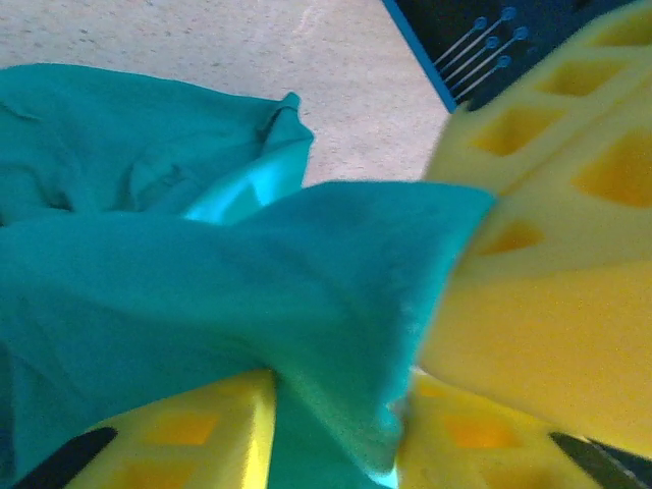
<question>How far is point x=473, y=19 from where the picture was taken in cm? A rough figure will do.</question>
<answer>63 centimeters</answer>
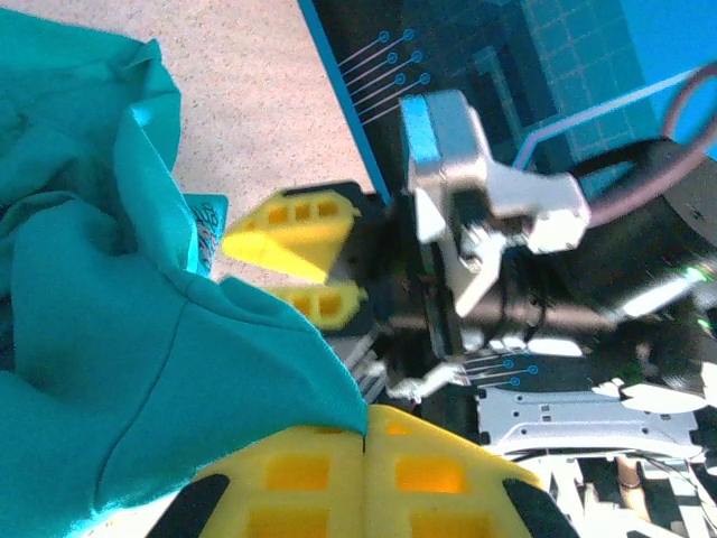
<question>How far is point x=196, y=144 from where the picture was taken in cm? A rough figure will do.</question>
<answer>45 centimeters</answer>
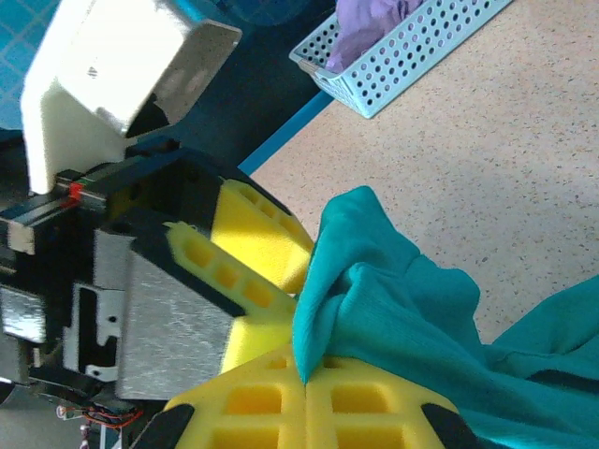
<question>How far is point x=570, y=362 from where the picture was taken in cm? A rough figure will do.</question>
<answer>20 centimeters</answer>
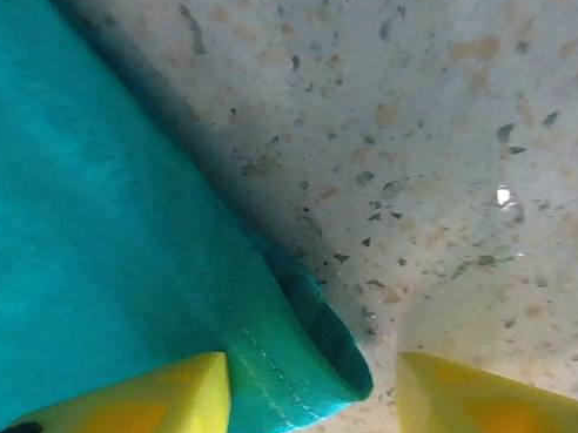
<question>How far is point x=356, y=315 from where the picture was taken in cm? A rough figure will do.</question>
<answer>9 centimeters</answer>
